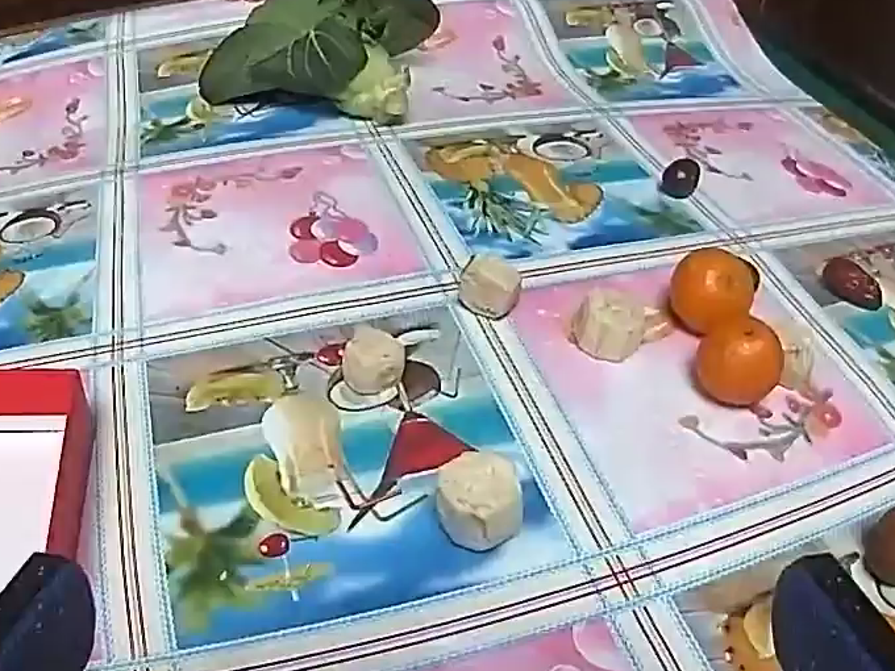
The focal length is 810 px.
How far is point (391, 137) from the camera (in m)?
0.432
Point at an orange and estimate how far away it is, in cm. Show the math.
Location: (710, 284)
Opposite edges: (691, 331), (730, 253)
Apparent size = √((730 - 691)² + (331 - 253)²) = 87 px
Actual size ≈ 3.4 cm
Depth = focal length · actual size / apparent size = 810 · 3.4 / 87 = 31.7 cm
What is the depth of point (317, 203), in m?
0.377
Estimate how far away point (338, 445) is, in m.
0.263
